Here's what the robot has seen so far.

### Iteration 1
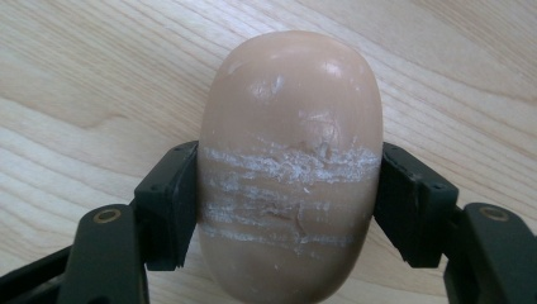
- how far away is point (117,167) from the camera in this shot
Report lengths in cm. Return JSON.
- {"estimate_cm": 12.2}
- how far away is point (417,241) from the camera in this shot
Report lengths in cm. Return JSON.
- {"estimate_cm": 7.0}
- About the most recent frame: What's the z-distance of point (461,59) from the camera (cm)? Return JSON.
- {"estimate_cm": 11.5}
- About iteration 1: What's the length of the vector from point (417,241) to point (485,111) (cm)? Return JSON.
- {"estimate_cm": 8.6}

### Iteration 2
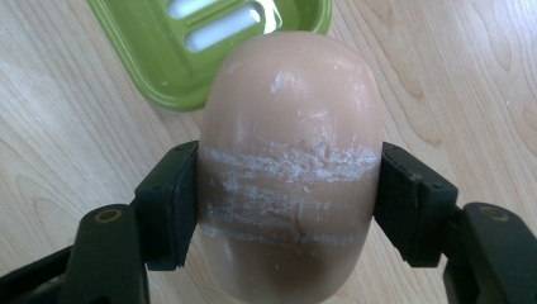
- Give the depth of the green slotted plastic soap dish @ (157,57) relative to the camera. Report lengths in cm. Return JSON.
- {"estimate_cm": 11.5}

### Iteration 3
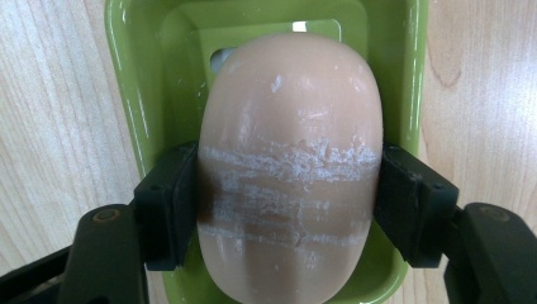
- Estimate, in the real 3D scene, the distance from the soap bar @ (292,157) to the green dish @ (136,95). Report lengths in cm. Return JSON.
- {"estimate_cm": 4.7}
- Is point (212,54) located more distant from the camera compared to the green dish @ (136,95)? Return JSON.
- {"estimate": true}
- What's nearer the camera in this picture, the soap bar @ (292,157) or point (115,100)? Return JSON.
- {"estimate": "soap bar @ (292,157)"}

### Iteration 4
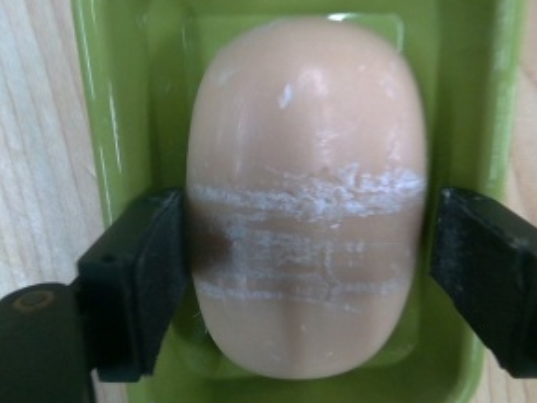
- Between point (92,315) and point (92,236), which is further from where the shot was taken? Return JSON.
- {"estimate": "point (92,236)"}
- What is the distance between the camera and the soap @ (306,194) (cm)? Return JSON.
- {"estimate_cm": 7.4}
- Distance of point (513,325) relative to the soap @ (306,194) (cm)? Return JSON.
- {"estimate_cm": 4.1}
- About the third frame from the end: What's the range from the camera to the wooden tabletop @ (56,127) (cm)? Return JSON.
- {"estimate_cm": 14.6}
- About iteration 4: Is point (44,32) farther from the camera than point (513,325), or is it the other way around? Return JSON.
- {"estimate": "point (44,32)"}
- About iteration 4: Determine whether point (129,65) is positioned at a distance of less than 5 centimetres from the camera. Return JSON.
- {"estimate": false}
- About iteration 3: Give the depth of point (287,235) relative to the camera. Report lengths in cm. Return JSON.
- {"estimate_cm": 6.5}
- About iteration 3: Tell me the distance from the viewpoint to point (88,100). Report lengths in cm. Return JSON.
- {"estimate_cm": 11.1}
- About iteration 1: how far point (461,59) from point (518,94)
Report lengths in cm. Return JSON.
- {"estimate_cm": 3.1}
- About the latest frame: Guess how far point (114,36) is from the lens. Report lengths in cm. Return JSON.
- {"estimate_cm": 8.3}
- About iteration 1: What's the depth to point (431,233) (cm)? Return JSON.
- {"estimate_cm": 7.0}
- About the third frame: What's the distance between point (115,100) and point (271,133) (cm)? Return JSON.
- {"estimate_cm": 8.3}
